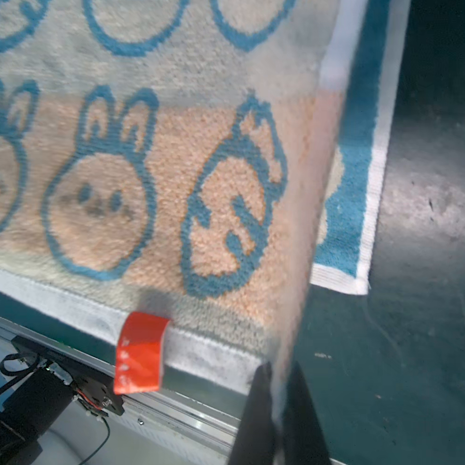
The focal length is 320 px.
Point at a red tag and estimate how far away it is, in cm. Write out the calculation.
Location: (142, 351)
Edge pixels: (136, 392), (145, 313)
Size in pixels = sqrt((145 - 136)**2 + (392 - 313)**2) = 80 px
True size ~ 2.6 cm
Distance = focal length * true size / size in pixels = 320 * 2.6 / 80 = 10.4 cm
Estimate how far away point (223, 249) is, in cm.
11.1
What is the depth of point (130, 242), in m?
0.12
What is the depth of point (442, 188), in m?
0.13
